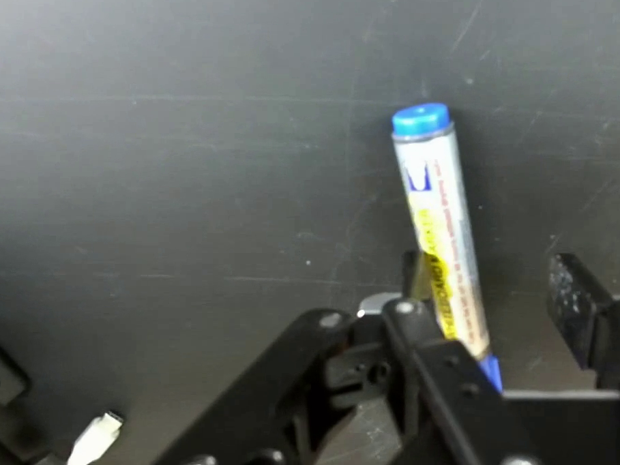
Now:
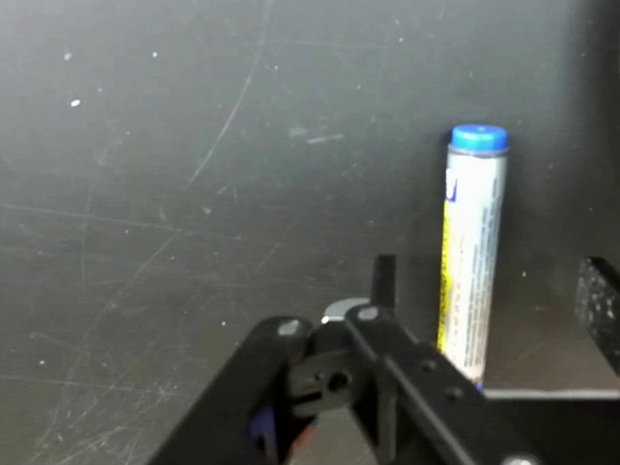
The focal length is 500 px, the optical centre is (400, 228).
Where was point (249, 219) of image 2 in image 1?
[513, 86]
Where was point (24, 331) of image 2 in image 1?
[292, 230]
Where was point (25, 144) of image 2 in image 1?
[295, 28]
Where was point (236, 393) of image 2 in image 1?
on the gripper
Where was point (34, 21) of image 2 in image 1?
out of view
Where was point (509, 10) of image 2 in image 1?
out of view
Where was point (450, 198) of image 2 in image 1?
moved
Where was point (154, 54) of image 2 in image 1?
out of view
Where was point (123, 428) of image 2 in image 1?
hidden
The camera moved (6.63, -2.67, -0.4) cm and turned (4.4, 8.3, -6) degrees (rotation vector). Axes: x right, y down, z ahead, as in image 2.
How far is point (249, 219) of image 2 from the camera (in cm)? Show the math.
Match in image 1: (513, 86)
Lens distortion: small
With the camera's turn undone = (513, 86) rotated by (-4.4, -8.3, 6) degrees = (449, 138)
Parallax in x = 449 − 249 = 200 px
Pixels from centre = 449 − 400 = 49 px
Depth = (focal length × move right − pixels from centre × move ahead) / parallax = (500 × 6.63 − 49 × (-0.4)) / 200 = (3315 − (-19.6)) / 200 = 3334.6 / 200 = 16.7 cm
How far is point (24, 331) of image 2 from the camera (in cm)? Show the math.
Match in image 1: (292, 230)
Lens distortion: small
With the camera's turn undone = (292, 230) rotated by (-4.4, -8.3, 6) degrees = (211, 254)
Parallax in x = 211 − 24 = 187 px
Pixels from centre = 211 − 400 = -189 px
Depth = (focal length × move right − pixels from centre × move ahead) / parallax = (500 × 6.63 − (-189) × (-0.4)) / 187 = (3315 − 75.6) / 187 = 3239.4 / 187 = 17.3 cm
